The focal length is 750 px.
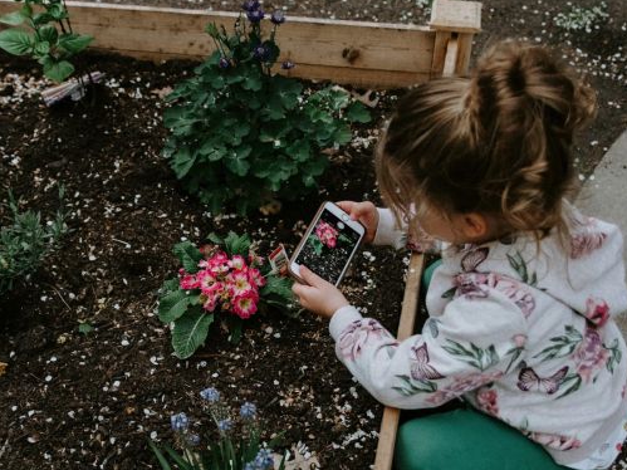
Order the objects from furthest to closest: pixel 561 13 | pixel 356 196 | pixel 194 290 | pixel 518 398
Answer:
1. pixel 561 13
2. pixel 356 196
3. pixel 194 290
4. pixel 518 398

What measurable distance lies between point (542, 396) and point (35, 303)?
1577 millimetres

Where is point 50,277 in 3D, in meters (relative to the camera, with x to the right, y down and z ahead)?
(-0.89, 0.14, 2.48)

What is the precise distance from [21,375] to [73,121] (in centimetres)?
116

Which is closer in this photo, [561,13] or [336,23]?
[336,23]

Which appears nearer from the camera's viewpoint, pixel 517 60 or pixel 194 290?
pixel 517 60

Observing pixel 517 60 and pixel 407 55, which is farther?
pixel 407 55

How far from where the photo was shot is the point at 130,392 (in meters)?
2.22

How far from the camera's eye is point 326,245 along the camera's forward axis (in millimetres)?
2368

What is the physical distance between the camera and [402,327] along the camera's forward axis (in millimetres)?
2204

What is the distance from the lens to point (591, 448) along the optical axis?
193cm

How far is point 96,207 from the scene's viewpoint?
2.71 metres

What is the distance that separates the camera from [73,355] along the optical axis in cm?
230

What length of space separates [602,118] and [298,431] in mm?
2165

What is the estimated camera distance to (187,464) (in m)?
1.75

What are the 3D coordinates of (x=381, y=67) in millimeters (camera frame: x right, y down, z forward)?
(282, -702, 3172)

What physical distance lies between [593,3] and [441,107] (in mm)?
3012

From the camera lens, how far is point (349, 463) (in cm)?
213

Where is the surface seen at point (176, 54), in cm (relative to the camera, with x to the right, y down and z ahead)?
(-60, -79, 325)

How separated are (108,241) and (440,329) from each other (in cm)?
135

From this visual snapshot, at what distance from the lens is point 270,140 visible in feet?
8.16

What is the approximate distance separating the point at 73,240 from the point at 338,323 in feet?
3.63

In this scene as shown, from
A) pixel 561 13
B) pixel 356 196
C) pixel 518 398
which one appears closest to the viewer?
pixel 518 398
